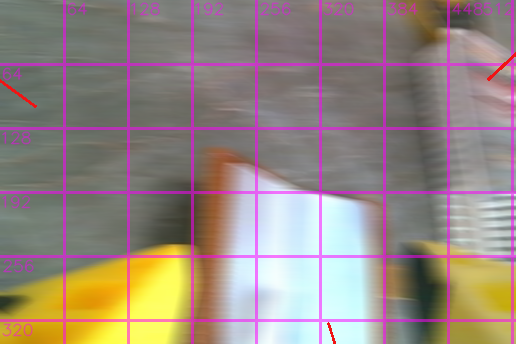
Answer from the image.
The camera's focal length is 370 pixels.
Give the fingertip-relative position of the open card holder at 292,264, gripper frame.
Left: 0.2 cm, down: 8.8 cm, forward: 8.2 cm.
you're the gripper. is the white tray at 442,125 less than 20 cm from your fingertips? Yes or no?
No.
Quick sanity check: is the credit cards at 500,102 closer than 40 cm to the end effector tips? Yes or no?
Yes.
